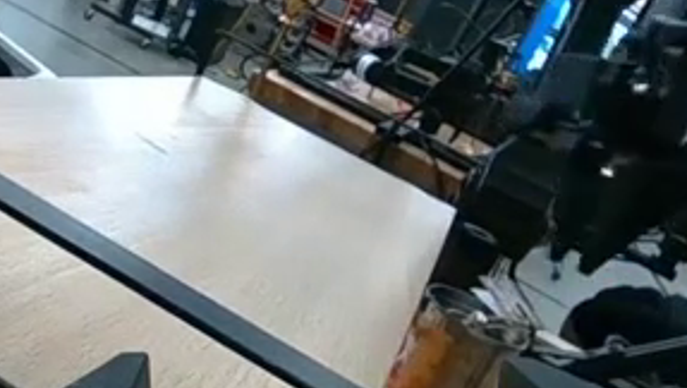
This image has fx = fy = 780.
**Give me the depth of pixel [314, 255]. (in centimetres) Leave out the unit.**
31.0

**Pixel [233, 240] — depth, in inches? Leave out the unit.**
10.7

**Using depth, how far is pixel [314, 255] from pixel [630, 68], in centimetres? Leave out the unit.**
26.9

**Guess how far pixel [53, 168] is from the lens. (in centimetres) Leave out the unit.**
26.1

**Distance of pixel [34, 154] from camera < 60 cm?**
yes

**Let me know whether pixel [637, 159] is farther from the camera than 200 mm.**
yes

